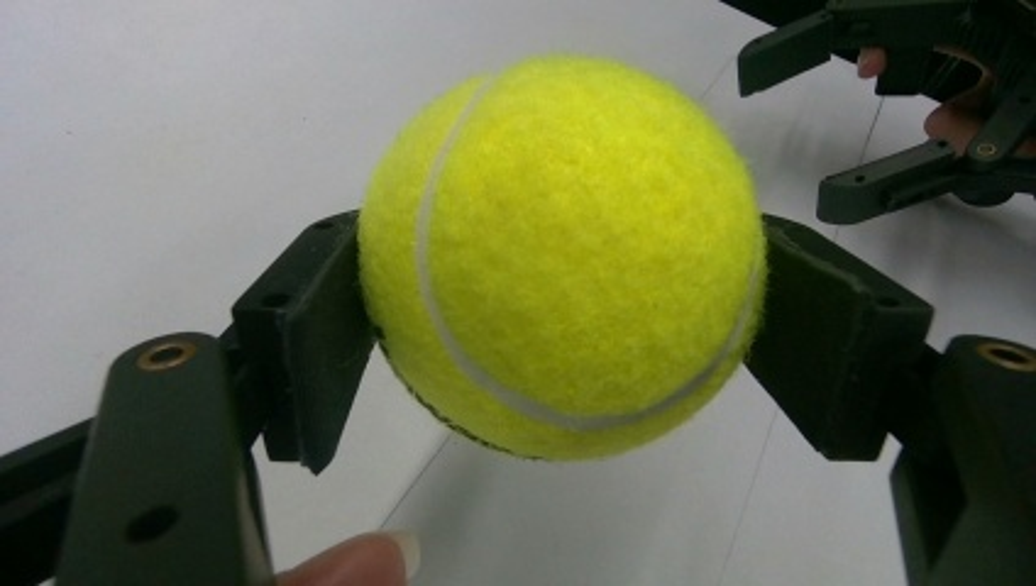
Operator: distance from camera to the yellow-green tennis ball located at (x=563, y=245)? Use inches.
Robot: approximately 3 in
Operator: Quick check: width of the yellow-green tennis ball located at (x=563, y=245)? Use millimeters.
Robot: approximately 65 mm
